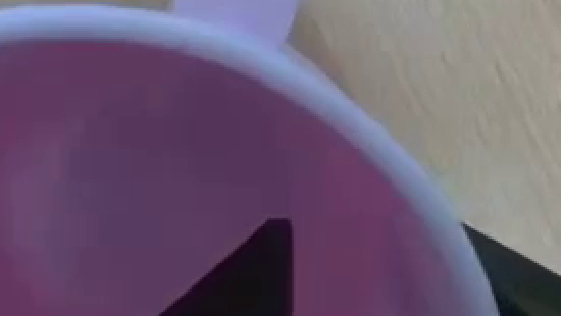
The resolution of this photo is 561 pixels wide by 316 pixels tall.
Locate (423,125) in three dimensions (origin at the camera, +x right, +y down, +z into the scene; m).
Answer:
(0.033, -0.008, 0.152)

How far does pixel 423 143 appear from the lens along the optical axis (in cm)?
15.3

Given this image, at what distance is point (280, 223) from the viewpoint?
0.102m

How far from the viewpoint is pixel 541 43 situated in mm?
148

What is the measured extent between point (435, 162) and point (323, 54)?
0.037m

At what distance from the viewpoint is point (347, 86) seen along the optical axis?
15.0 centimetres

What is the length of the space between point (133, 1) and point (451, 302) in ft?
0.333

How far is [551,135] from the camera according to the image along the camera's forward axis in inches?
6.05

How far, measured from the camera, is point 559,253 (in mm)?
161

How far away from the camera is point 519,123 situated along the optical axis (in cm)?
15.3

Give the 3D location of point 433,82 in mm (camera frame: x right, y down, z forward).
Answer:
(35, -17, 150)

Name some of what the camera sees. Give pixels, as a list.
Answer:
- pink mug (49, 247)

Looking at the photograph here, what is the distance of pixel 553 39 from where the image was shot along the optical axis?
0.486 feet
